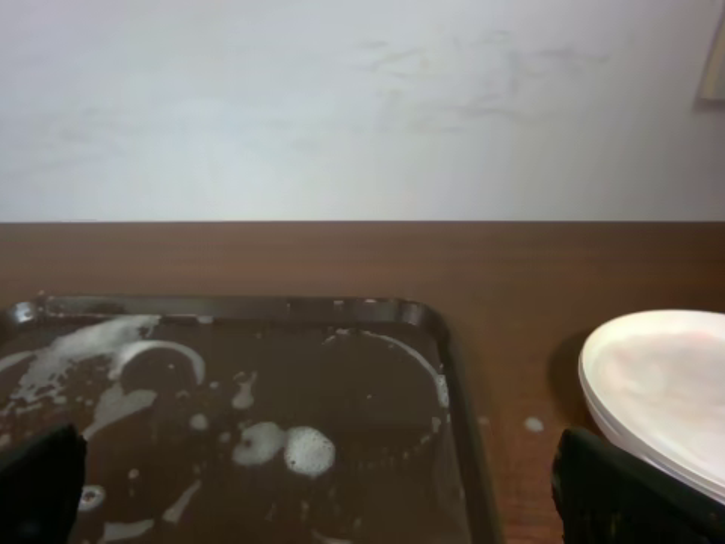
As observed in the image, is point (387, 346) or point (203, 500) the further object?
point (387, 346)

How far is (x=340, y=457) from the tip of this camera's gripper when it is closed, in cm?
22.0

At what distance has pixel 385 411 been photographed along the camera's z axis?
1.095ft

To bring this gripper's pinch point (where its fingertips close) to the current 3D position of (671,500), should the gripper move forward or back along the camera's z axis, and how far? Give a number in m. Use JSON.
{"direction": "back", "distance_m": 0.025}

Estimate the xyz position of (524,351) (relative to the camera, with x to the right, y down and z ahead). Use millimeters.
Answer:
(127, 62, 399)

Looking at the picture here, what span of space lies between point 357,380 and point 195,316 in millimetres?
168

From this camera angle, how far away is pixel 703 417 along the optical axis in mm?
325

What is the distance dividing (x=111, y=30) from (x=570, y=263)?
1.854ft

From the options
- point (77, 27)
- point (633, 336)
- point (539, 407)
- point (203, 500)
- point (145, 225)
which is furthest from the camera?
point (145, 225)

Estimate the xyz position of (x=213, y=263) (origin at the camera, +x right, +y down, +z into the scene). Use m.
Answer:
(-0.165, -0.009, 0.531)

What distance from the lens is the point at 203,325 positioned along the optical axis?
1.382 ft

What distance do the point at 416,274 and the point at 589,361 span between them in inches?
7.75

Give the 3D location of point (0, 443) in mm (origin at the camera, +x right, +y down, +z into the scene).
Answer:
(-240, 114, 302)

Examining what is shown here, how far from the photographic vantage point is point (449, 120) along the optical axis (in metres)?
0.57

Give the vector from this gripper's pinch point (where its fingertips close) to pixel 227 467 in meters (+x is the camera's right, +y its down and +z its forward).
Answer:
(-0.073, 0.085, 0.197)

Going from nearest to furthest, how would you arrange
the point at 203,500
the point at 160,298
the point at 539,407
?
the point at 203,500 → the point at 539,407 → the point at 160,298

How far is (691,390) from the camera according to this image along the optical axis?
1.136ft

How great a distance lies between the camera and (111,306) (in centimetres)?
43.9

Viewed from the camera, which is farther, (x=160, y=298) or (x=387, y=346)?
(x=160, y=298)

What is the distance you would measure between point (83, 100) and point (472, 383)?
0.55 meters

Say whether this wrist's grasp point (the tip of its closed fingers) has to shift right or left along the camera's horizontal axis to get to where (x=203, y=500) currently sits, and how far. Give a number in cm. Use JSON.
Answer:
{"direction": "left", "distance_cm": 8.1}

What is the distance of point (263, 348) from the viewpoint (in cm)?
39.3

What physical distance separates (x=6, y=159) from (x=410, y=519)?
66.0 centimetres

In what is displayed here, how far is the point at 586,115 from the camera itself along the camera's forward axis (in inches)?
22.44

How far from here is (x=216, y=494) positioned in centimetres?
27.4

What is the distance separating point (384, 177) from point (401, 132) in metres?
0.06

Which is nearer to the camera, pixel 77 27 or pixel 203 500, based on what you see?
pixel 203 500
